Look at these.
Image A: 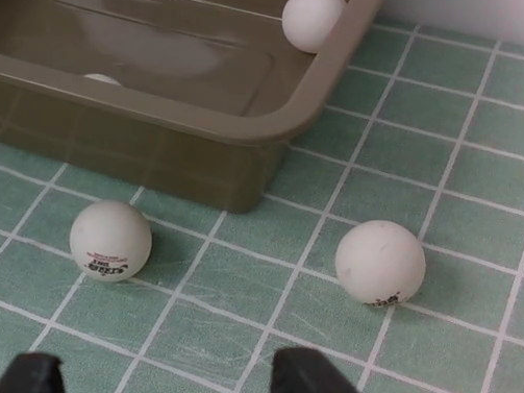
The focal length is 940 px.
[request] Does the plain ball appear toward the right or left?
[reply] right
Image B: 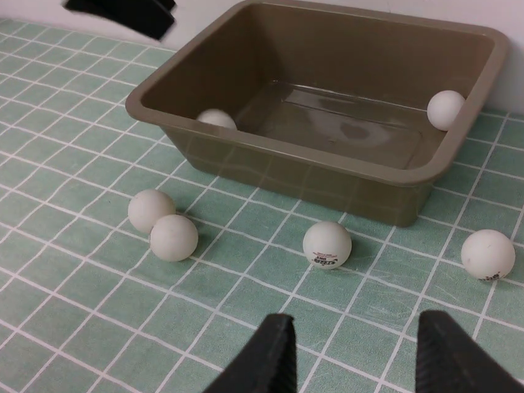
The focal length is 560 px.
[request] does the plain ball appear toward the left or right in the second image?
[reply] right
